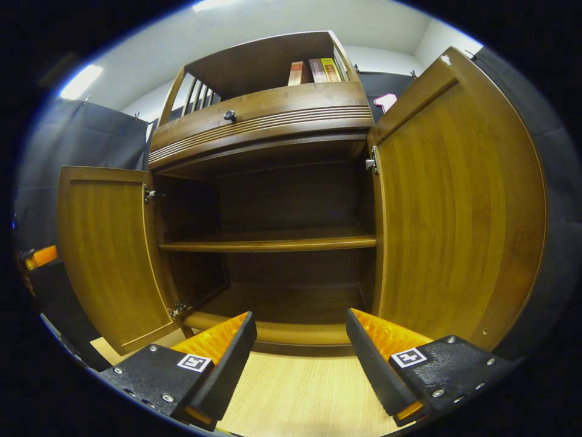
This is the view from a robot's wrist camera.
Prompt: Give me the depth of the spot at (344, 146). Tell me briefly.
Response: Roughly 15.8 in from the viewpoint.

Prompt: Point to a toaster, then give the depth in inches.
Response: I'd need a view that shows the toaster, and this one doesn't.

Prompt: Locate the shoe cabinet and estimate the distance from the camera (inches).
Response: (267, 200), 29.4 in

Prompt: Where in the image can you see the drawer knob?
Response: (230, 115)

